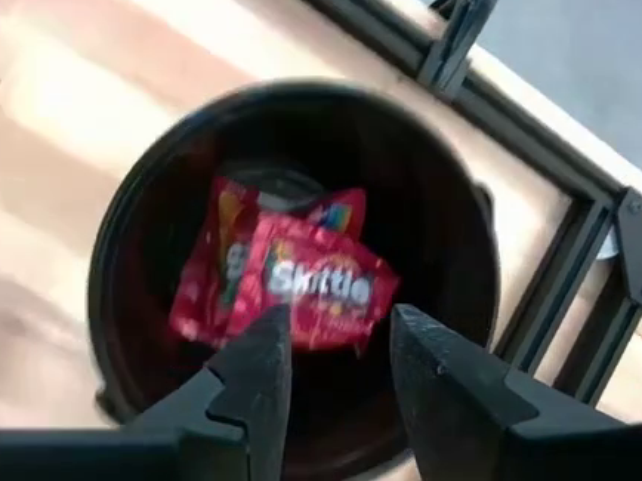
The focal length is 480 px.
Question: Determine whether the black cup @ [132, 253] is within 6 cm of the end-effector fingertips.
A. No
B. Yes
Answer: A

